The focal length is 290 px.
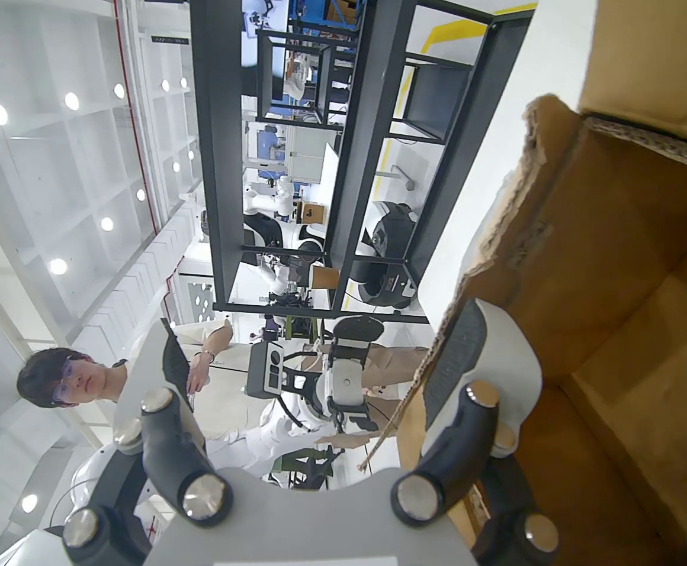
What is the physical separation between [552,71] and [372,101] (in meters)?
0.327

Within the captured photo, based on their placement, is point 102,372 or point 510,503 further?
point 102,372

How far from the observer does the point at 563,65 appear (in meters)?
0.326

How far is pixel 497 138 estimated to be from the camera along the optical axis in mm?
438

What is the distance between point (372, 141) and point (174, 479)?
23.36 inches

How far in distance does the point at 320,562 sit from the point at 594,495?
11.28 inches

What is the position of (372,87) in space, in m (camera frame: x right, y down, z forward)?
(0.060, -0.405, 0.591)

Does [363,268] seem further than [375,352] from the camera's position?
Yes

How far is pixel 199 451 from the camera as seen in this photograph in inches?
2.72

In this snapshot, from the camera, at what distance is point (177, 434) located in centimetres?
6.7

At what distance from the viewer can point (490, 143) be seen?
45.5 cm

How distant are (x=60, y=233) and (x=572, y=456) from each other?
6.093 m

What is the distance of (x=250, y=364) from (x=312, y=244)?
1.122m

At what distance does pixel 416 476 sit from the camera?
0.197 ft

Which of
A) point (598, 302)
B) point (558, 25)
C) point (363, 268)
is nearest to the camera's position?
point (598, 302)

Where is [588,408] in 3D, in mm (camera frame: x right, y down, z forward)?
(230, 119, 264)

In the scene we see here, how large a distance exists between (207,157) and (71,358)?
0.701 metres

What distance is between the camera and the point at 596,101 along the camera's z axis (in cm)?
12.7

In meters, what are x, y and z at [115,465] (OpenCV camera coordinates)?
(-0.059, 0.048, 0.067)

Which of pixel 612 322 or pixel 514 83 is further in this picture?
pixel 514 83

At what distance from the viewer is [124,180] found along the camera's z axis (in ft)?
16.547

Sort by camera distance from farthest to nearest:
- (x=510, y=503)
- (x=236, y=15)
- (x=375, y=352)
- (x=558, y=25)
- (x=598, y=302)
(x=375, y=352)
(x=236, y=15)
(x=558, y=25)
(x=598, y=302)
(x=510, y=503)

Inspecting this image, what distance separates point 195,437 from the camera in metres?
0.074
